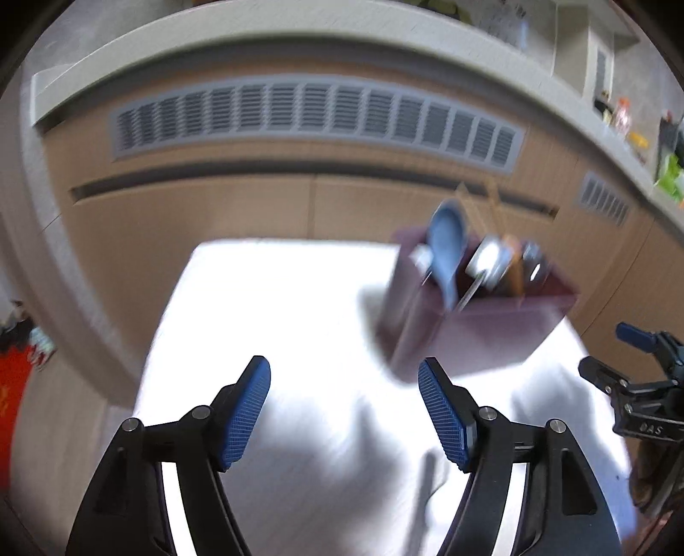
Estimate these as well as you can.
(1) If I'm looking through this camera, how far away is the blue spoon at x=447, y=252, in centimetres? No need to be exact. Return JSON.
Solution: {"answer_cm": 20}
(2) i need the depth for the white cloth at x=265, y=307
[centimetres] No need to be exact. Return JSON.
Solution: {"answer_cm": 27}
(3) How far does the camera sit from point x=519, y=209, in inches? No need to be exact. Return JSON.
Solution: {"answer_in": 14}
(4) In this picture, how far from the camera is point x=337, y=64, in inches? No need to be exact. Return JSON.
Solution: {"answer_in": 9}
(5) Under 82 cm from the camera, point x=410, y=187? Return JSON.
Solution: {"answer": true}
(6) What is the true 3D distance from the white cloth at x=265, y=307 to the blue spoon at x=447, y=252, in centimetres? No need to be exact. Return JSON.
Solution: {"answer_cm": 19}
